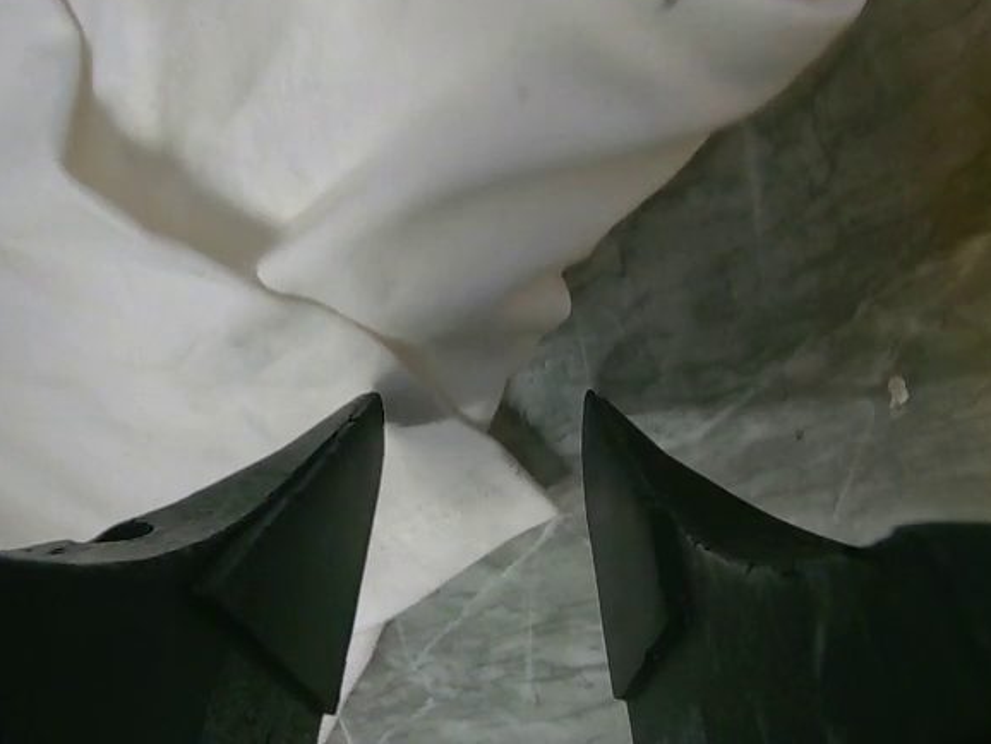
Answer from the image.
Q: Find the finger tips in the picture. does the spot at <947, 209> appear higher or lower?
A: higher
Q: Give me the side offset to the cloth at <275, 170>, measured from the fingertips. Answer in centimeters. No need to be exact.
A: left: 4
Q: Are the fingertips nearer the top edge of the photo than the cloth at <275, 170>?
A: no
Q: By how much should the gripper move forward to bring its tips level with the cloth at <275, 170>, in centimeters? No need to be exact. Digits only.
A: 3
